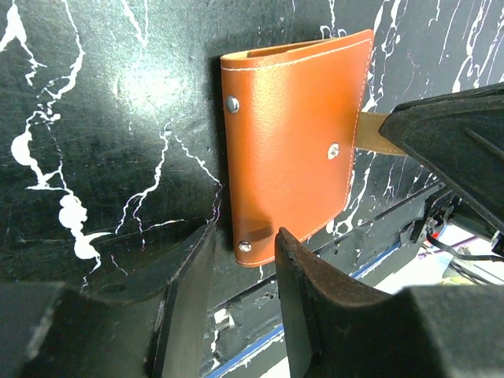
For alignment with the card holder at [287, 146], is a left correction of the hand required? Answer: No
What is the forward (approach-axis) distance from the jaw tips to the card holder at [287, 146]? No need to be exact. Reply in plain English. Answer: 0.02 m from the fingertips.
